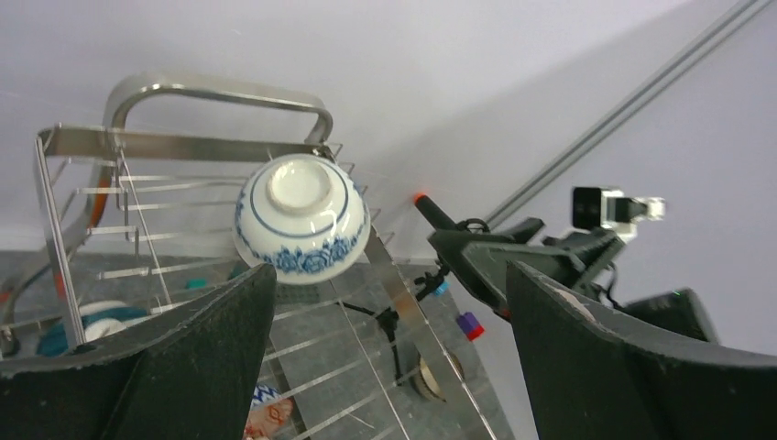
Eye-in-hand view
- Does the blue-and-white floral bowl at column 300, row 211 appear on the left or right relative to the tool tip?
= left
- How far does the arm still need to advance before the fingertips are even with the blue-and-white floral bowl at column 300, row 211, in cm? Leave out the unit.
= 11.2
